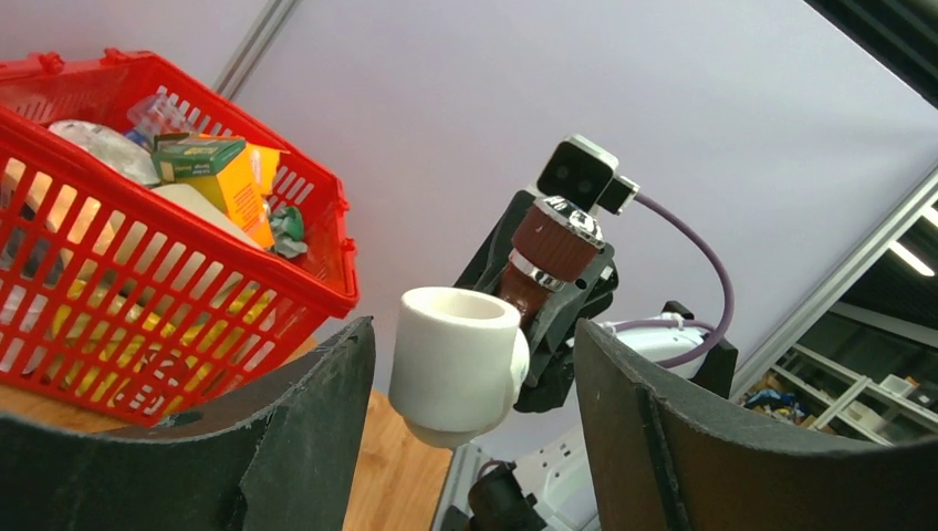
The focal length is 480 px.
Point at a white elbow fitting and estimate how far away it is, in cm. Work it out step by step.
Location: (460, 345)
Edges: (449, 447), (470, 291)
Apparent span = √((470 - 449)² + (447 - 291)²) = 157 px
Real span ≈ 4.2 cm
Distance from the camera = focal length × real span / apparent span = 480 × 4.2 / 157 = 12.8 cm
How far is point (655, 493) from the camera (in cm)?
8.3
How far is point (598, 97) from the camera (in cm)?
79.8
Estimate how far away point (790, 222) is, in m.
0.790
